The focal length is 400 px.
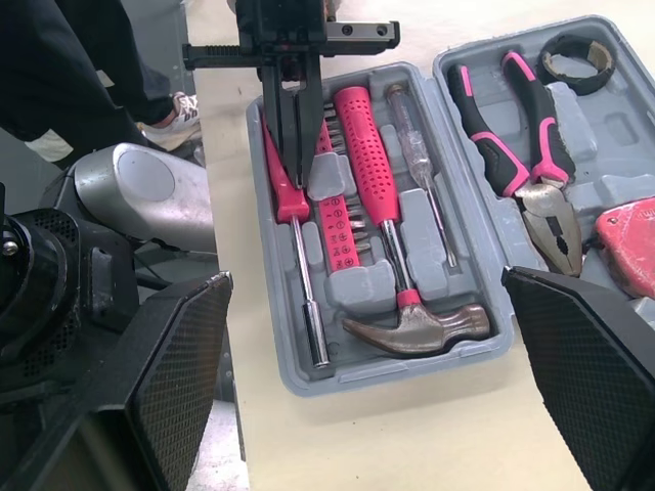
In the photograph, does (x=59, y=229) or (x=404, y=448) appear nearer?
(x=404, y=448)

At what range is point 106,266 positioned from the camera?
29.4 cm

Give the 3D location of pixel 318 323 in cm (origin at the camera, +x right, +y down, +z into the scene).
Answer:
(-0.6, 4.3, 21.9)

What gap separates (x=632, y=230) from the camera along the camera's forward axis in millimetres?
211

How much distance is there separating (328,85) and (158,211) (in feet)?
0.667

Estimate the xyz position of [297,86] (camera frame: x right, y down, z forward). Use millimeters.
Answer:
(-19, -92, 231)

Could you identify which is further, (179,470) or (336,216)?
(336,216)

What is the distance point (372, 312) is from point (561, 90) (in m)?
0.185

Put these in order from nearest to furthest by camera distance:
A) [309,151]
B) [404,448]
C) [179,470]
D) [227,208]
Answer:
[179,470] → [404,448] → [309,151] → [227,208]

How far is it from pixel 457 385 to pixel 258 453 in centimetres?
11.0

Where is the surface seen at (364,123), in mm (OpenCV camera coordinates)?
(23, -80, 262)

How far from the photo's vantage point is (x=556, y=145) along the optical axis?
235 mm

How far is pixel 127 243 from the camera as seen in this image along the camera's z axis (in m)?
0.337

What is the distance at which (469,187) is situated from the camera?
234 millimetres

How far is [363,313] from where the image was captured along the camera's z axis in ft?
0.722

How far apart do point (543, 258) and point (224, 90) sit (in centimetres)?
25.3

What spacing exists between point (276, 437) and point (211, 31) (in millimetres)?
319

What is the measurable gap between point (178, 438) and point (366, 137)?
22.0 centimetres

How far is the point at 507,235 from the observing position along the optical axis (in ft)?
0.731

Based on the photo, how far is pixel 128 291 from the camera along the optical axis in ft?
1.009

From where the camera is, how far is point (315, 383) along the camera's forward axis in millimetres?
203

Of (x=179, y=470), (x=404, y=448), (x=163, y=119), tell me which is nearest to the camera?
(x=179, y=470)

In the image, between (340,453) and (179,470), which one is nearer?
(179,470)
